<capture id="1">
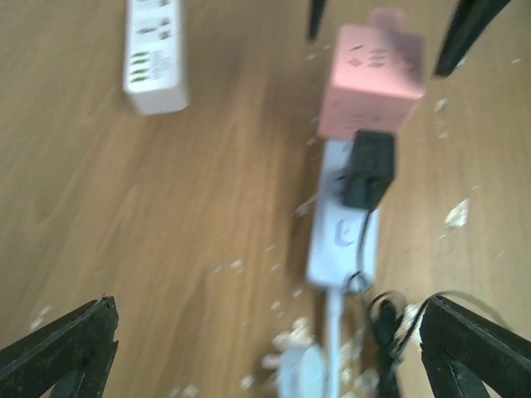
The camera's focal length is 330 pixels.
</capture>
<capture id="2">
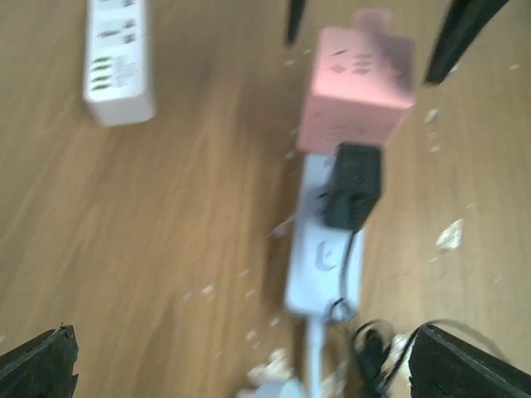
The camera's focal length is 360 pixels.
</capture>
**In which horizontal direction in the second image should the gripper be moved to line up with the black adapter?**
Right.

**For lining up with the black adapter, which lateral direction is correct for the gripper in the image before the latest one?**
Right.

